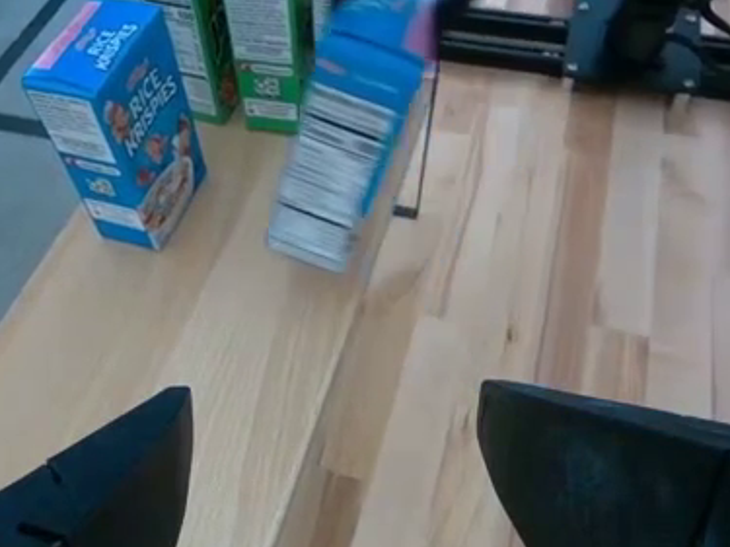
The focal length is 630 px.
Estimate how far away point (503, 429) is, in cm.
9.4
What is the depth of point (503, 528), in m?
0.421
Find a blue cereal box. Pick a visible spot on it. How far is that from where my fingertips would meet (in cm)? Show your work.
Where the fingertips would meet: at (332, 414), depth ≈ 11.0 cm
Blue cereal box: at (102, 82), depth ≈ 29.4 cm
Forward = object depth - fingertip depth = 29.4 - 11.0 = 18.4 cm
Right of the fingertips ≈ -9.1 cm
Down from the fingertips ≈ -12.2 cm
Distance = √(forward² + right² + down²) = √(18.4² + (-9.1)² + (-12.2)²) = 23.9 cm
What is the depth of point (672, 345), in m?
0.481
